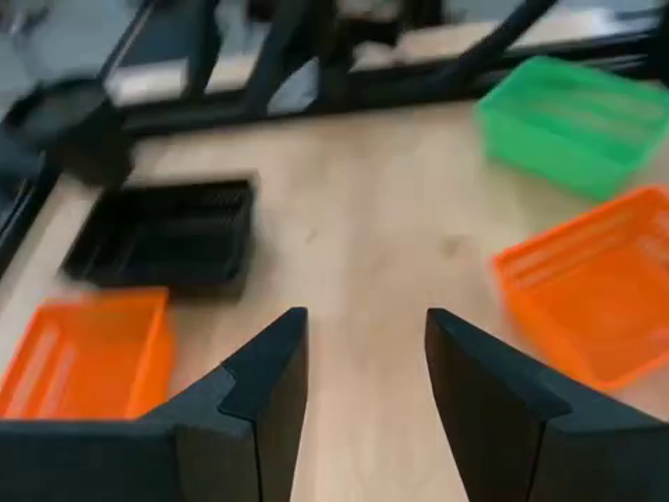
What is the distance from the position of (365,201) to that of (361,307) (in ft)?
0.405

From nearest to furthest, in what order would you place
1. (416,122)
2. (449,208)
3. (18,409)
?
(18,409), (449,208), (416,122)

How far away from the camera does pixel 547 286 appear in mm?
366

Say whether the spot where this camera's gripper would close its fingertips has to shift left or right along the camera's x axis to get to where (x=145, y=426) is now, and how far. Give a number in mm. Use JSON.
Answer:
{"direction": "left", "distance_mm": 24}

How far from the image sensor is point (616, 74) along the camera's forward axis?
1.692ft

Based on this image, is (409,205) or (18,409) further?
(409,205)

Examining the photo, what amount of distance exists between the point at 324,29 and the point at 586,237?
251 millimetres

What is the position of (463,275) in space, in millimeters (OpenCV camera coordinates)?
(110, 21, 388)

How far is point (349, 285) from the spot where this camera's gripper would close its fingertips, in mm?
290

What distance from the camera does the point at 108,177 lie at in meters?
0.518

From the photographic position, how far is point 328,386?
0.344m

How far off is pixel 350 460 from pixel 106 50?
118.30 inches

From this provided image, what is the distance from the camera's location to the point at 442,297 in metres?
0.377

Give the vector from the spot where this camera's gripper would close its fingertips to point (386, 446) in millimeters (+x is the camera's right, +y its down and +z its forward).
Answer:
(28, 116, 202)

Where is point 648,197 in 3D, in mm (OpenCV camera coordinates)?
(241, -41, 347)

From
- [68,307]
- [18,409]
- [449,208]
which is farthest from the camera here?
[449,208]

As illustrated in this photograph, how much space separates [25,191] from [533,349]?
0.563 meters

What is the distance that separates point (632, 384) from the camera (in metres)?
0.313

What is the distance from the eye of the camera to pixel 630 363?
1.051ft

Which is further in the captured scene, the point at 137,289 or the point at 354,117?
the point at 354,117

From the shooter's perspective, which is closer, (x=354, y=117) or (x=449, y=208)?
(x=449, y=208)

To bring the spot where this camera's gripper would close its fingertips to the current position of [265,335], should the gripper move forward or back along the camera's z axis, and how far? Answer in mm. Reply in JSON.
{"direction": "back", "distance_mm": 21}

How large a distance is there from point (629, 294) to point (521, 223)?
10.3 cm

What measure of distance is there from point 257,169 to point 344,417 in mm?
300

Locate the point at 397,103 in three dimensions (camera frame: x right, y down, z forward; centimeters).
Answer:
(7.6, -17.6, 54.2)

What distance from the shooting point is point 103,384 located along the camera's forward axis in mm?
368

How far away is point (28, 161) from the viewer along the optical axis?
0.526 metres
